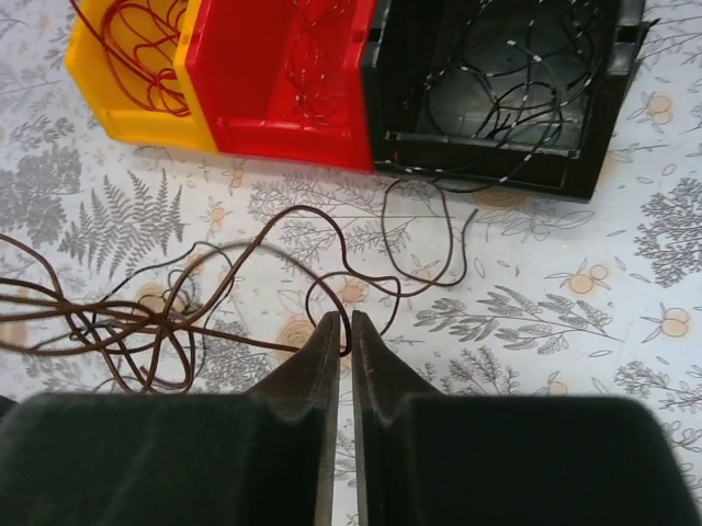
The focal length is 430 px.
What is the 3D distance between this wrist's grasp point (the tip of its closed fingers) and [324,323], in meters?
0.02

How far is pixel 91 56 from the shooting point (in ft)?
1.05

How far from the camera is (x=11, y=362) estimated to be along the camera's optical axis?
0.42 metres

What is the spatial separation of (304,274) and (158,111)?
0.19 m

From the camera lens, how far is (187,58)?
10.48 inches

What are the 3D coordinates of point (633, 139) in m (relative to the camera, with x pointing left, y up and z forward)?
(-0.156, 0.071, 0.236)

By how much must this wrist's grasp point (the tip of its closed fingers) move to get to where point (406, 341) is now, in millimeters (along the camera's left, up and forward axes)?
(-36, -27, 122)

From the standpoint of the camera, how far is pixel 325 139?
26.2 centimetres

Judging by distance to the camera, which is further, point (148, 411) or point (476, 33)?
point (476, 33)

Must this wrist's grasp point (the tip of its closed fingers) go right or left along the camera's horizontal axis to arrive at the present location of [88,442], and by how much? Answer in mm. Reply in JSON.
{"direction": "left", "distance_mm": 18}

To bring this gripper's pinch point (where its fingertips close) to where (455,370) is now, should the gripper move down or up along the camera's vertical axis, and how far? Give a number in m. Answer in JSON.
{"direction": "down", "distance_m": 0.043}

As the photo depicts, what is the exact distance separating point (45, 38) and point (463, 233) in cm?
50.3

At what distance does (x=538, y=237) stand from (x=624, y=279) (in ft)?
0.16

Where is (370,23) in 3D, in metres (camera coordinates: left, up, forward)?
(-0.010, 0.125, 0.219)

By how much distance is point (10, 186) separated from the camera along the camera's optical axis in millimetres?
457

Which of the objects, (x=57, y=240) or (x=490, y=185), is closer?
(x=490, y=185)

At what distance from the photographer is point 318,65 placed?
12.57 inches

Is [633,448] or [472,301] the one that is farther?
[472,301]

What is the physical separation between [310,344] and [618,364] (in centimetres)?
19.2

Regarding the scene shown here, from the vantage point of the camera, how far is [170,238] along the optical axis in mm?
358

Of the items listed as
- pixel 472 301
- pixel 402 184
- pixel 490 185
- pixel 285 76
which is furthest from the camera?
pixel 285 76

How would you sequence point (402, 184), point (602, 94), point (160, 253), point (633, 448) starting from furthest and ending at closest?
point (160, 253)
point (402, 184)
point (602, 94)
point (633, 448)

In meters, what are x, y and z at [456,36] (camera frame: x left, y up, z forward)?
(-0.068, 0.149, 0.275)

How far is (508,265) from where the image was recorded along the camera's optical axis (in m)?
0.25

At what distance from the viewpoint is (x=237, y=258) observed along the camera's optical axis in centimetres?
32.9

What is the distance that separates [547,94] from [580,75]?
1.9cm

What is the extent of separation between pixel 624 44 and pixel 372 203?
0.527 ft
